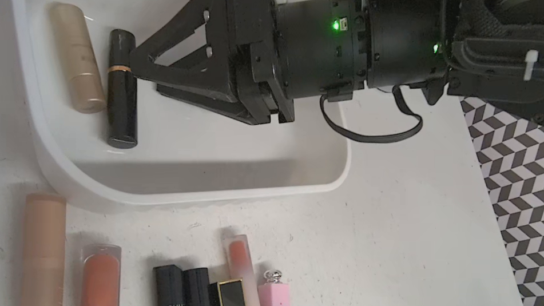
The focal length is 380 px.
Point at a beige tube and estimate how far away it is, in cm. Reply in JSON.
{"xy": [67, 18], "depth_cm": 27.3}
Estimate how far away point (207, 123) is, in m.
0.341
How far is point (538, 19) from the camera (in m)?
0.186
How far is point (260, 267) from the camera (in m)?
0.341
